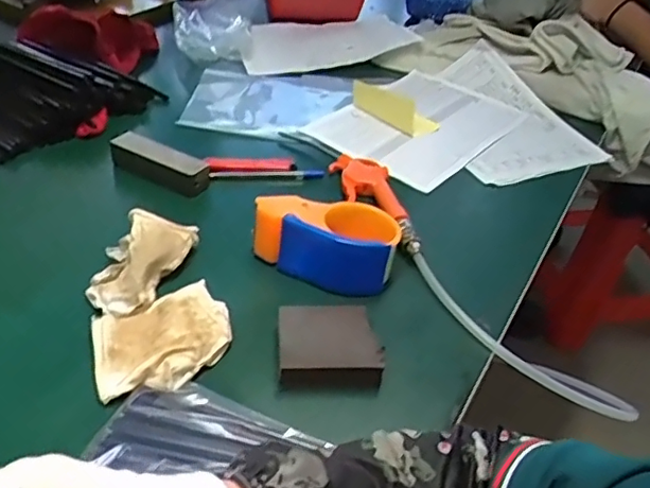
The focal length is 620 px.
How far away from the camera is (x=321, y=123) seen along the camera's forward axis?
93.8 cm

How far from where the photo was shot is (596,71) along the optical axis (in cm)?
106.0

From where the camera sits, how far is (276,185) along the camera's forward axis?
764mm

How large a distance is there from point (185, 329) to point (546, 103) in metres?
0.753

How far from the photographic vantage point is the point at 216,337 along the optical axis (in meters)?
0.508

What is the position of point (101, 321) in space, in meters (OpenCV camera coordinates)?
(-0.186, 0.065, 0.511)

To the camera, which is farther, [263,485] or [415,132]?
[415,132]

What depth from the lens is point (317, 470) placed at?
0.282 m

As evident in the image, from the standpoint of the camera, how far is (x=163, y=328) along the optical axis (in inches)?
20.24

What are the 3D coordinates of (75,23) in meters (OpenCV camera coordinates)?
(-0.372, -0.328, 0.919)

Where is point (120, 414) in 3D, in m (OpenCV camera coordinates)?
(-0.149, 0.124, 0.449)

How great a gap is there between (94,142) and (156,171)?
0.150 m

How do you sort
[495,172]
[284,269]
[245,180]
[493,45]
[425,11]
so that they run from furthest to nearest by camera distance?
[425,11] > [493,45] > [495,172] > [245,180] > [284,269]

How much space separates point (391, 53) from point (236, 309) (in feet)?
2.303

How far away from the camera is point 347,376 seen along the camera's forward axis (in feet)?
1.597

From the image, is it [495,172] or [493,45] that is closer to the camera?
[495,172]

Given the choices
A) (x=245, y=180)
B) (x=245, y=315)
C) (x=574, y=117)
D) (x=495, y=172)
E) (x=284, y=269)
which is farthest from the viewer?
(x=574, y=117)

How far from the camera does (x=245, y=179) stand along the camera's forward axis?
75.3cm

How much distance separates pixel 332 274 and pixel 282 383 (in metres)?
0.136

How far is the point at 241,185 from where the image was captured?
29.36 inches

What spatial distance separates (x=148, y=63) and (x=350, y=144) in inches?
16.34

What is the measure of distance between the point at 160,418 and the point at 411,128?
0.591 m

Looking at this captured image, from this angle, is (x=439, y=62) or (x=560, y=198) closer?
(x=560, y=198)
